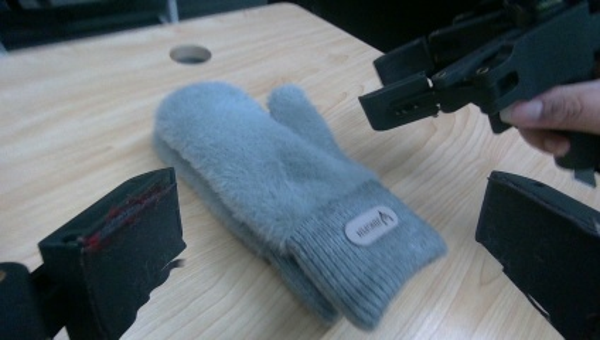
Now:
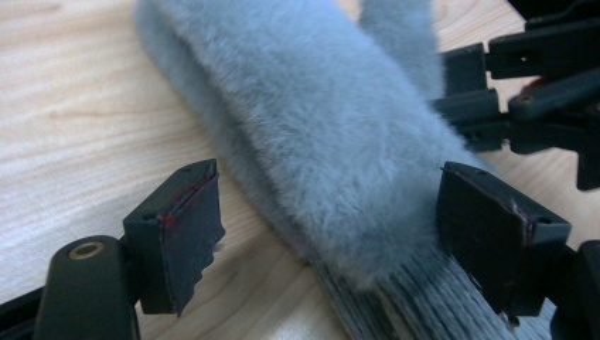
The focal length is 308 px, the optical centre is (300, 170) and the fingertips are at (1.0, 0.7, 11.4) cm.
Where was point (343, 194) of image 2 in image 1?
[264, 202]
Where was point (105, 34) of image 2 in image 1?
[136, 155]
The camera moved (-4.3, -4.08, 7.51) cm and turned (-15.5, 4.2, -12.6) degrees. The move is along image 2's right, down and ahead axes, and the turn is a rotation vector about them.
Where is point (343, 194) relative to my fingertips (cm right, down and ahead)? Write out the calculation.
Match in image 1: (264, 202)
Lens distortion: small
With the camera's turn undone = (264, 202) rotated by (15.5, -4.2, 12.6) degrees = (243, 107)
Parallax in x = 243 - 343 = -100 px
Pixels from centre = 243 - 300 = -57 px
Depth = (focal length · move right - pixels from centre · move ahead) / parallax = (308 · (-4.3) - (-57) · 7.51) / (-100) = (-1324.4 - (-428.07)) / (-100) = -896.33 / (-100) = 9.0 cm
Right of the camera = (x - centre x) · depth / focal length = (343 - 300) · 9.0 / 308 = 1.3 cm
Down from the camera = (y - centre y) · depth / focal length = (194 - 170) · 9.0 / 308 = 0.7 cm
From the fingertips = (right, down, depth) - fingertips = (1.3, 0.7, 9.0) - (1.0, 0.7, 11.4) = (0.3, 0.0, -2.4) cm
Between the fingers? yes
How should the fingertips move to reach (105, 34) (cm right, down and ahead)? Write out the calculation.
Match in image 1: (136, 155)
Lens distortion: small
With the camera's turn undone = (136, 155) rotated by (15.5, -4.2, 12.6) degrees = (111, 23)
Parallax in y = 23 - 34 = -11 px
Pixels from centre = 23 - 170 = -147 px
Depth = (focal length · move down - pixels from centre · move ahead) / parallax = (308 · (-4.08) - (-147) · 7.51) / (-11) = (-1256.64 - (-1103.97)) / (-11) = -152.67 / (-11) = 13.9 cm
Right of the camera = (x - centre x) · depth / focal length = (105 - 300) · 13.9 / 308 = -8.8 cm
Down from the camera = (y - centre y) · depth / focal length = (34 - 170) · 13.9 / 308 = -6.1 cm
From the fingertips = (right, down, depth) - fingertips = (-8.8, -6.1, 13.9) - (1.0, 0.7, 11.4) = (-9.8, -6.8, 2.5) cm
Between the fingers? no
